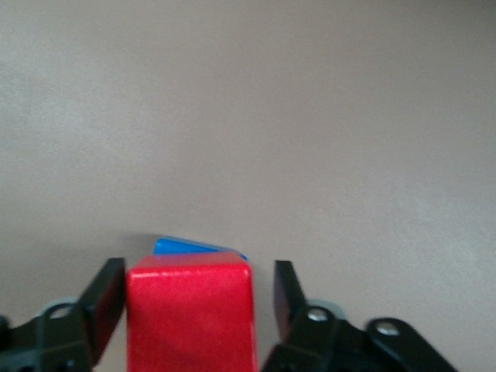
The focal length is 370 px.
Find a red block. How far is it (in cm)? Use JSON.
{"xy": [190, 318], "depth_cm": 14.2}
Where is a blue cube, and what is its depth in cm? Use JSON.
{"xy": [190, 247], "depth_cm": 20.2}
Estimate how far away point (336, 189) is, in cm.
25.8
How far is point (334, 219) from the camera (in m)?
0.254
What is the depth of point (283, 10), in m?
0.280
